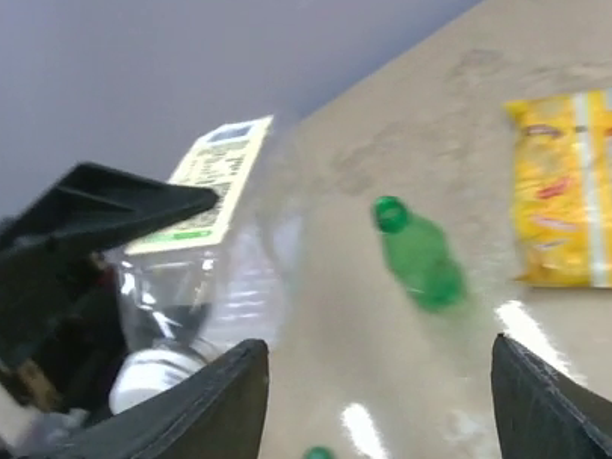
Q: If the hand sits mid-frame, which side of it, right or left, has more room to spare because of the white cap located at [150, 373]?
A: Right.
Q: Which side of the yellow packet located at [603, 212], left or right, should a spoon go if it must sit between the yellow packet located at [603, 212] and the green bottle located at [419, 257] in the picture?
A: Left.
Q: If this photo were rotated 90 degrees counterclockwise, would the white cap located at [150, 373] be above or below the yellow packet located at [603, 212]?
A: Below.
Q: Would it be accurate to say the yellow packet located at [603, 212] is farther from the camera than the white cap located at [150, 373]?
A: Yes.
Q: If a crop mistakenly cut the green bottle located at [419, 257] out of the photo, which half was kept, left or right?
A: Left.
